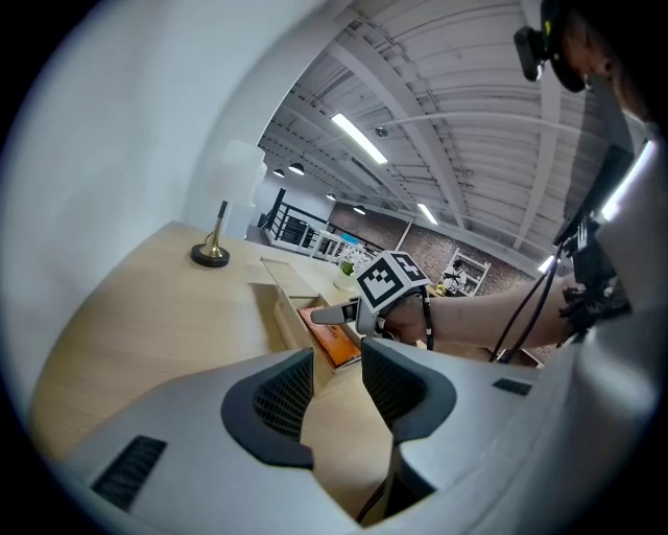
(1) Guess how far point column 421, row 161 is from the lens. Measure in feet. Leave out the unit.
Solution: 8.0
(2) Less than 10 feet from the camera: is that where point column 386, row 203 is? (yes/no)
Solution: No
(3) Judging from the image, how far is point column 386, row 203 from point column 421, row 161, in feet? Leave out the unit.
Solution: 8.2
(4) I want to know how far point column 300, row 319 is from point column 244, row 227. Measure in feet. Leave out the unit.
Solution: 5.3
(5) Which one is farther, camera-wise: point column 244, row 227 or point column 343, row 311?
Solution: point column 244, row 227
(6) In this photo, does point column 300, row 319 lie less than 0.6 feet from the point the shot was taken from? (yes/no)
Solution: No
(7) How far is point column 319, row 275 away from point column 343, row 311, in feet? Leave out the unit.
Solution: 1.9
